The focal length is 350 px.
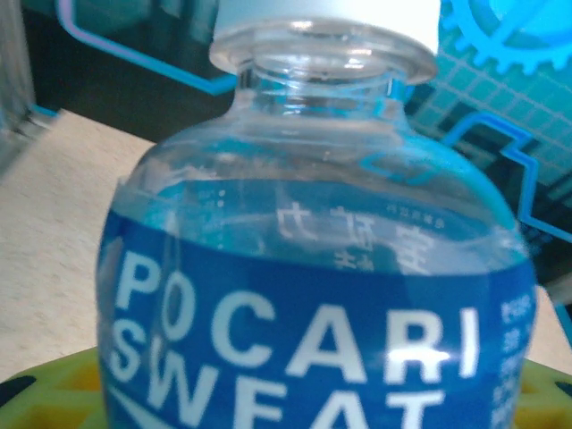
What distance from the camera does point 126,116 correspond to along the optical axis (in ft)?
1.90

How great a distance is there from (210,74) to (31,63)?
27.4 cm

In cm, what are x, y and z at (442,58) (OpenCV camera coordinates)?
(21.4, -21.2, 47.0)

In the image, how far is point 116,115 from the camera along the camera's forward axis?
578 mm

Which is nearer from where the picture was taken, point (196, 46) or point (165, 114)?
point (196, 46)

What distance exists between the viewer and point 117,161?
0.56 meters

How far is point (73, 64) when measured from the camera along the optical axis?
0.52 meters

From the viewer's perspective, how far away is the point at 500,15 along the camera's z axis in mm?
423

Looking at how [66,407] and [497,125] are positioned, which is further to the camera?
[497,125]

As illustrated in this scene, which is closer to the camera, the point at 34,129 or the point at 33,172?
the point at 33,172

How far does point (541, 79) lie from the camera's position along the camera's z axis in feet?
1.57

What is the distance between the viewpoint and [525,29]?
43.3 centimetres

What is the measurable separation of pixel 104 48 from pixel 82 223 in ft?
0.83

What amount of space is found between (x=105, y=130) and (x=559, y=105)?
71.1cm

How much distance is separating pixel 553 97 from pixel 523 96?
0.04 meters

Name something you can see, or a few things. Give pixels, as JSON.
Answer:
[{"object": "upright blue-label bottle", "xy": [312, 296]}]

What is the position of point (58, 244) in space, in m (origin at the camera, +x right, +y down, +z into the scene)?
(-0.295, 0.040, 0.447)

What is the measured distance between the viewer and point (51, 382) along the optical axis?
6.1cm
